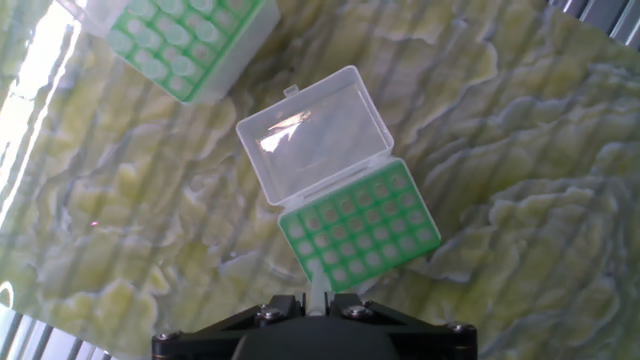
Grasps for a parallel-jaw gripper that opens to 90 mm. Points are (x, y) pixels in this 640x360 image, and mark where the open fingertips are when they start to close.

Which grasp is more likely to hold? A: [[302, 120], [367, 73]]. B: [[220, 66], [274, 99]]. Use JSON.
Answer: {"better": "A", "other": "finger_hits_object"}

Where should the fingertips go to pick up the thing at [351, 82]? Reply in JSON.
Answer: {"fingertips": [[289, 84], [307, 120]]}

